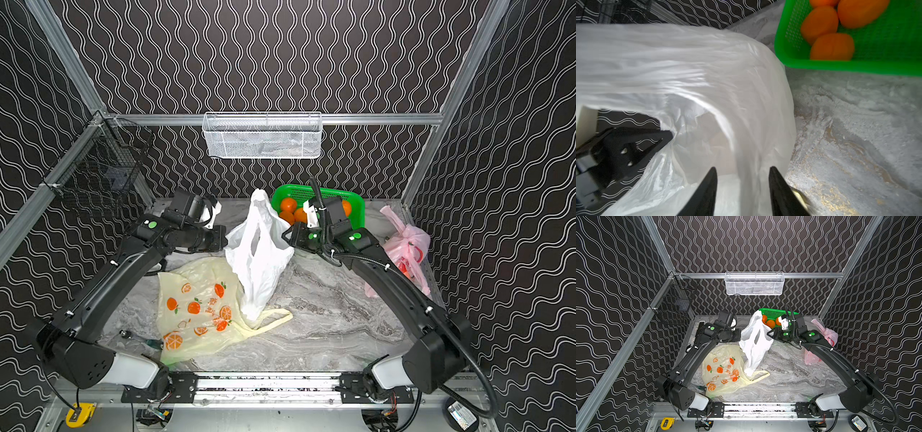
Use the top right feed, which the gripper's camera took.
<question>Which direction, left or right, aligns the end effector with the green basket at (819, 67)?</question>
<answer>Right.</answer>
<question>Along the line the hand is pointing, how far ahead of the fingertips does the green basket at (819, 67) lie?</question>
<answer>164 mm.</answer>
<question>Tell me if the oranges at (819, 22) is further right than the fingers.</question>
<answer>Yes.</answer>
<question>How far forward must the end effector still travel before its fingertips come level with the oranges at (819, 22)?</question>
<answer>253 mm.</answer>
